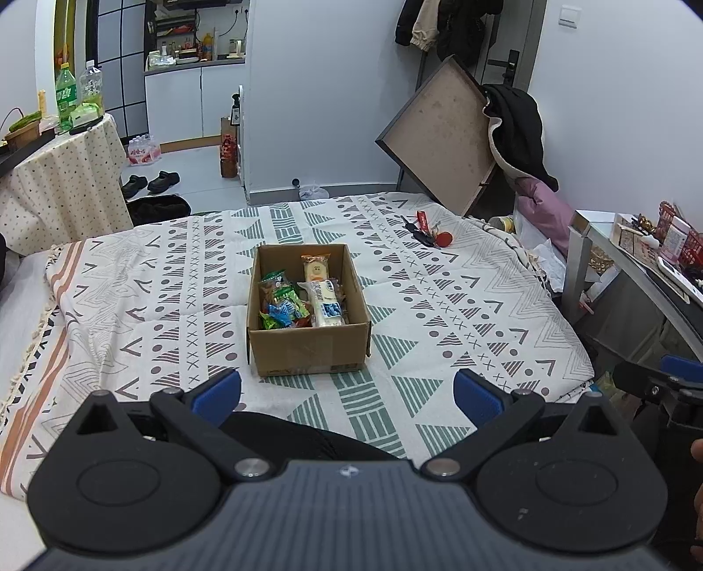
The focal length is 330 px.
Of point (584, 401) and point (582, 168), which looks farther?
point (582, 168)

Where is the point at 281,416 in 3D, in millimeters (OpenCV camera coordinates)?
(-87, 164, 402)

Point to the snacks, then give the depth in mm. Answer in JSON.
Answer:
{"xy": [325, 301], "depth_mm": 482}

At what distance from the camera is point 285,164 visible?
1737mm

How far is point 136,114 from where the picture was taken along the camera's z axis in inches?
93.84

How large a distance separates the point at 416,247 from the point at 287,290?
13.86 inches

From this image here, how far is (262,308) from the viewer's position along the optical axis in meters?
0.525

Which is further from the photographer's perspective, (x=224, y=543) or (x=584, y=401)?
(x=584, y=401)

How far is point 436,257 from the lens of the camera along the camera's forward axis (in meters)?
0.725

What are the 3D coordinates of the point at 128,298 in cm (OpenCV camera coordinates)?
(-41.3, 1.3, 51.6)

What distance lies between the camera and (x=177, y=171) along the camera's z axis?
81.59 inches

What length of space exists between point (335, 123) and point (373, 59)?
43.1 cm

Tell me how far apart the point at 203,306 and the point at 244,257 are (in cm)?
16.7

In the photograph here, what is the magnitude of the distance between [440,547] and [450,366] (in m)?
0.484

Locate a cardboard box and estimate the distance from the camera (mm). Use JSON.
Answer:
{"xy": [308, 347], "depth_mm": 415}

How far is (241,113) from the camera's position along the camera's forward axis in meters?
1.611

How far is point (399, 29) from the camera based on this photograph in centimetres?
121.4

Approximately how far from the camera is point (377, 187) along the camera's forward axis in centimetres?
198.9

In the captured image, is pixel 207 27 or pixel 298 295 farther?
pixel 207 27

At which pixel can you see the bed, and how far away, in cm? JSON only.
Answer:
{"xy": [440, 316], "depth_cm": 58.4}
